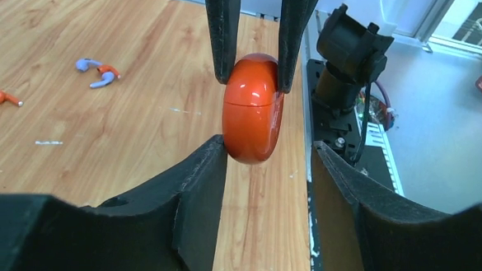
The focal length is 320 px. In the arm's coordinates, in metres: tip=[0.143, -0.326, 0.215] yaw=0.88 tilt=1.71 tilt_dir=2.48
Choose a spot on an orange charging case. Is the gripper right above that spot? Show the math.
Orange charging case: at (253, 100)
Where the gripper would land: (267, 144)
Offset right in the picture ≈ -0.011 m
Offset up in the picture ≈ -0.008 m (measured parallel to the ground, though from here the point appears above the landing spot)
Picture right, in the arm's axes = (cos(yaw), sin(yaw)) = (cos(0.88), sin(0.88)) = (0.637, 0.771)
Picture up, in the arm's axes = (-sin(yaw), cos(yaw)) = (-0.771, 0.637)
Move = offset right × picture right + offset up × picture up = -0.011 × (0.637, 0.771) + (-0.008) × (-0.771, 0.637) = (-0.001, -0.014) m
Target = tip + move = (0.143, -0.326) + (-0.001, -0.014) = (0.142, -0.340) m
Length of the move = √((-0.001)² + (-0.014)²) = 0.014 m
Lined up (within 0.02 m)? 0.014 < 0.02, so yes
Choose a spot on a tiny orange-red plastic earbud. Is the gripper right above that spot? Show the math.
Tiny orange-red plastic earbud: at (4, 96)
Where the gripper would land: (267, 144)
Offset right in the picture ≈ -0.280 m
Offset up in the picture ≈ 0.177 m
Picture right, in the arm's axes = (cos(yaw), sin(yaw)) = (cos(0.88), sin(0.88)) = (0.637, 0.771)
Picture up, in the arm's axes = (-sin(yaw), cos(yaw)) = (-0.771, 0.637)
Move = offset right × picture right + offset up × picture up = -0.280 × (0.637, 0.771) + 0.177 × (-0.771, 0.637) = (-0.315, -0.103) m
Target = tip + move = (0.143, -0.326) + (-0.315, -0.103) = (-0.172, -0.429) m
Length of the move = √((-0.315)² + (-0.103)²) = 0.331 m
Lined up (within 0.02 m)? 0.331 ≥ 0.02, so no
